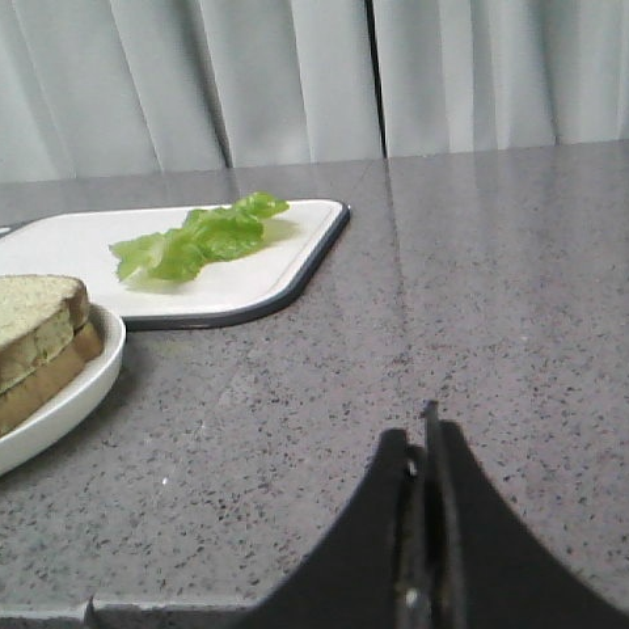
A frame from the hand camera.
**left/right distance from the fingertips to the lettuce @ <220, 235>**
left 14.7 centimeters

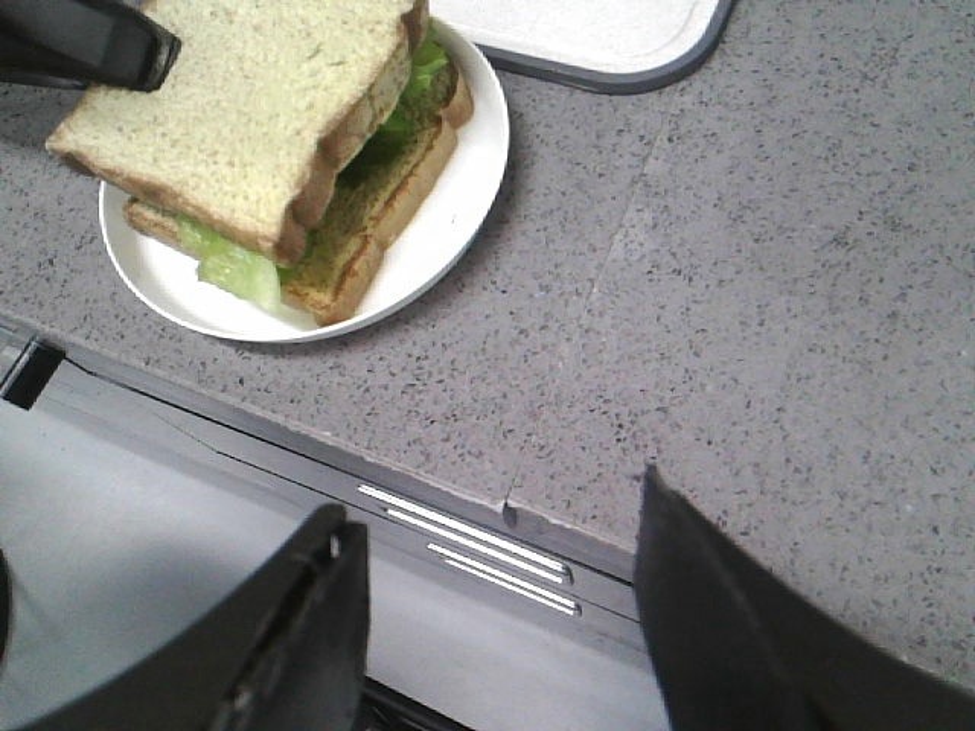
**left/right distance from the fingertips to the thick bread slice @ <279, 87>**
left 8.1 centimeters

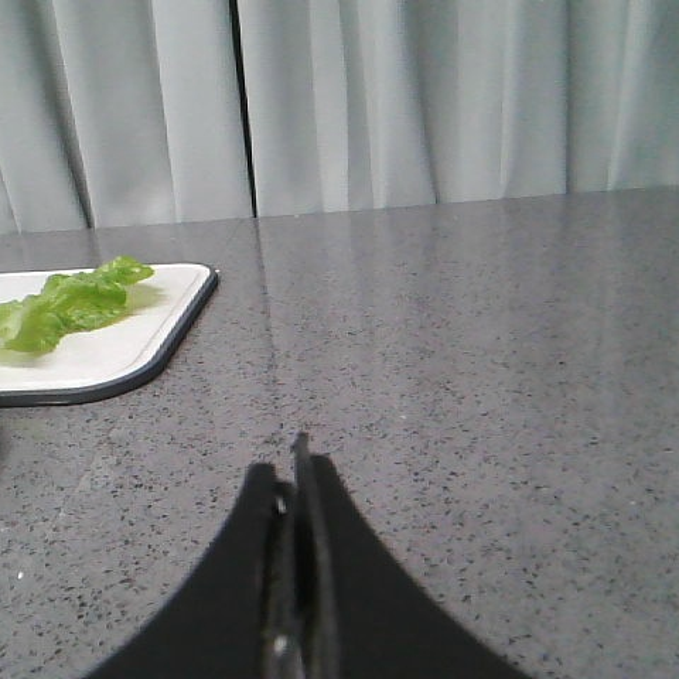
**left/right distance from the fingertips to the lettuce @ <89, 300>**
left 13.9 centimeters

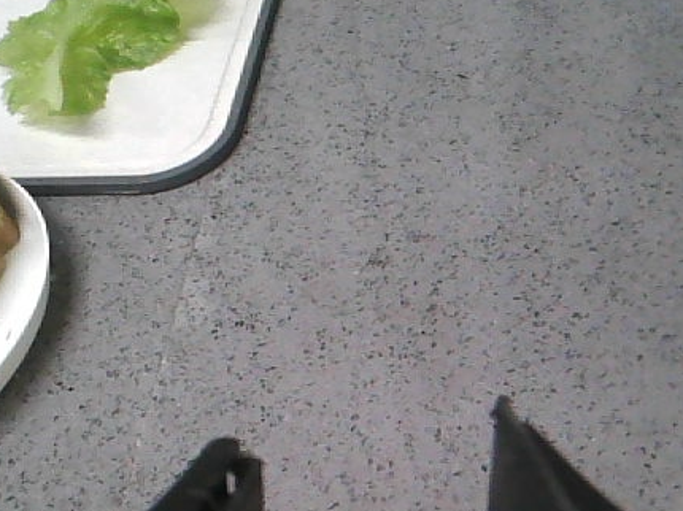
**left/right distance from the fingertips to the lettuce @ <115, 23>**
left 14.1 centimeters

